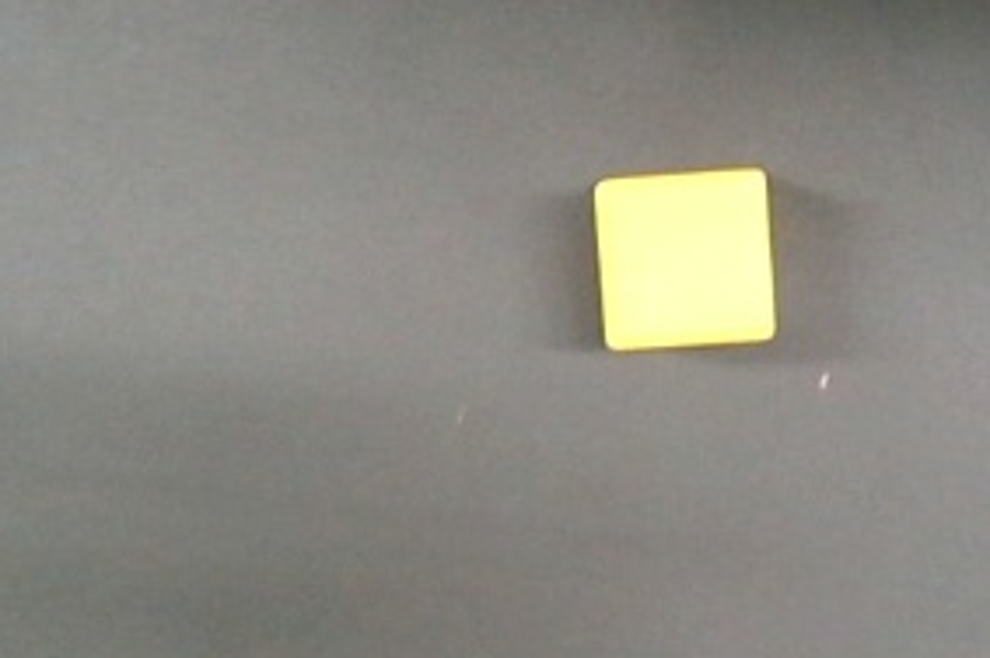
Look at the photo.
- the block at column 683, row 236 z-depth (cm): 40.1
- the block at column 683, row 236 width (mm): 51
